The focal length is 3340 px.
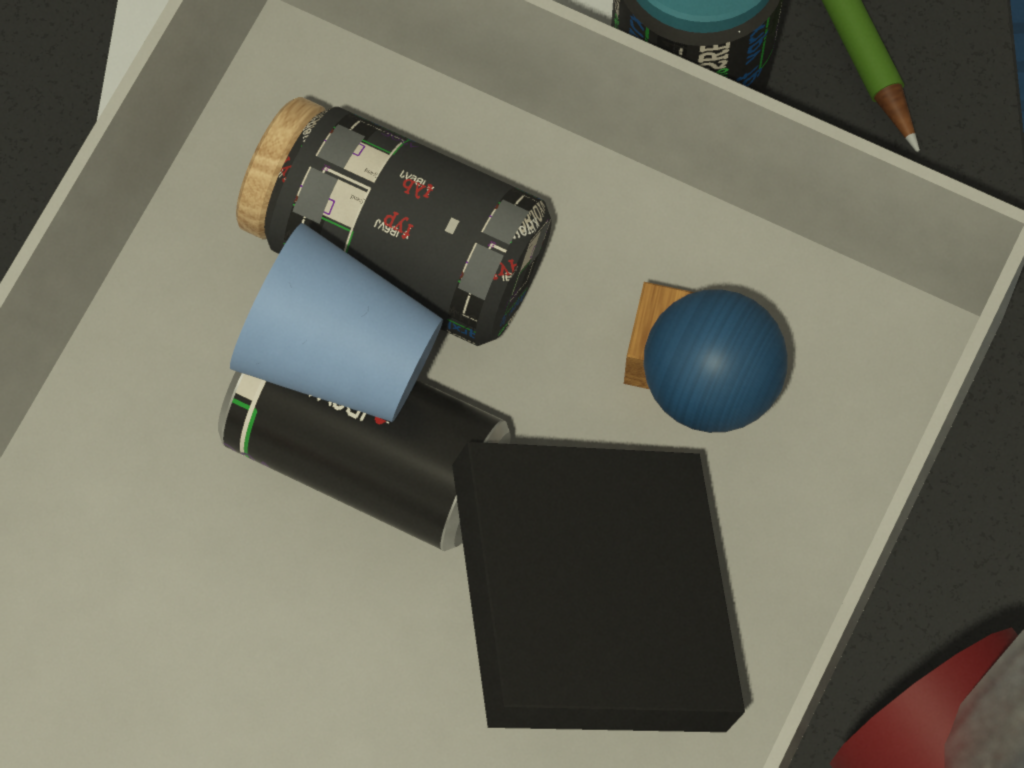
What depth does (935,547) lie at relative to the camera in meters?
1.561

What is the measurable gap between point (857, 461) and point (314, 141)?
0.971ft

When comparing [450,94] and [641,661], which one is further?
[450,94]

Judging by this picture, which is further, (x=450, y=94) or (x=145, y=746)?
(x=450, y=94)

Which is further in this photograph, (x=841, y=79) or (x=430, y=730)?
(x=841, y=79)

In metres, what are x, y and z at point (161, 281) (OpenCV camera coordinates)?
(-0.168, -0.049, 1.602)

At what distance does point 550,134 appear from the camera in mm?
1631

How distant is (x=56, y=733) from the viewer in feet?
4.999

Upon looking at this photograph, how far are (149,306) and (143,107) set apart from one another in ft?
0.352

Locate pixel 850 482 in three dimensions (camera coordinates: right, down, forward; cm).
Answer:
(15.9, 4.6, 156.8)

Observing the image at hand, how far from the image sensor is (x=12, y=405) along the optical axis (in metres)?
1.552

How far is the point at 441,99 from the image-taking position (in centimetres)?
163.7

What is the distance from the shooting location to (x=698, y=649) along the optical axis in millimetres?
1465

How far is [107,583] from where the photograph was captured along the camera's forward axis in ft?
5.082

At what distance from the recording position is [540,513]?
4.833 ft

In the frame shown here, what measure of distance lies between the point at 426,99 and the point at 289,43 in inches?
2.93

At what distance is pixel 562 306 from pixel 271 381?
17.7 centimetres

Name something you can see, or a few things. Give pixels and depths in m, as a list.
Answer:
- cup [335,330]: 1.460 m
- jar [398,214]: 1.535 m
